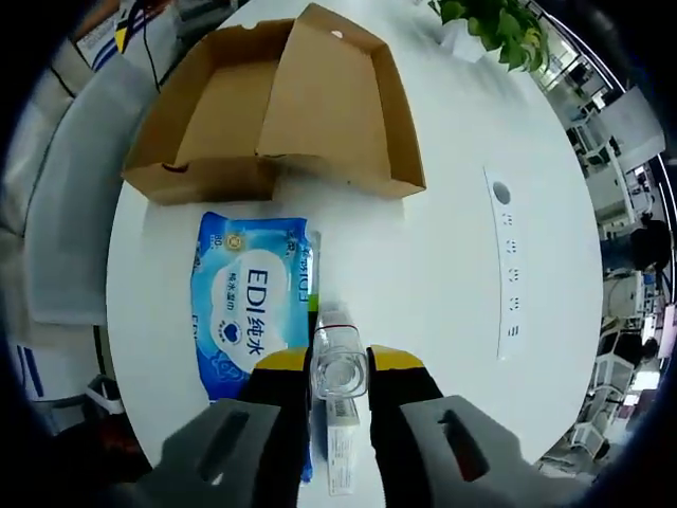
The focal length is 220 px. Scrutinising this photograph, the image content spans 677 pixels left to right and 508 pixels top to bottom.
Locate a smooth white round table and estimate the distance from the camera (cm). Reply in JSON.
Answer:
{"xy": [444, 275], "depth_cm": 23.9}

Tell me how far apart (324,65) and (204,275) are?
28.0 centimetres

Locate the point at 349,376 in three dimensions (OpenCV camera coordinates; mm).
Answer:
(5, 59, 92)

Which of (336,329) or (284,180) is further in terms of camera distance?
(284,180)

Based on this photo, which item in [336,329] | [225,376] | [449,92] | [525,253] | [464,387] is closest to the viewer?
[336,329]

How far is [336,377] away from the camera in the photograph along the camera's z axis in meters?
0.09

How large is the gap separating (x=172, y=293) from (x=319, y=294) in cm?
17.3

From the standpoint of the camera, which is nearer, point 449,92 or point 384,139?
point 384,139

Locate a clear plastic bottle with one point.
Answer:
(339, 360)

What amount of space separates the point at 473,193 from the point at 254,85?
366 mm

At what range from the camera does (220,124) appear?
0.24 meters

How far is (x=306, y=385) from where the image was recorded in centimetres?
7.5

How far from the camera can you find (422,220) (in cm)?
24.7

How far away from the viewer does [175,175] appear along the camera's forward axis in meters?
0.15

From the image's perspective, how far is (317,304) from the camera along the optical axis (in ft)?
0.71

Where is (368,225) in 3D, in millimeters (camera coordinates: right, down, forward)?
(32, -26, 238)

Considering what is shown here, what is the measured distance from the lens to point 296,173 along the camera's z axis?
240mm

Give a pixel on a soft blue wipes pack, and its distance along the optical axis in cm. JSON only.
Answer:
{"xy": [249, 307], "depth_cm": 17.3}

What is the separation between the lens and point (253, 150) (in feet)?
0.78

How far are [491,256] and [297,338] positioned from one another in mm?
261
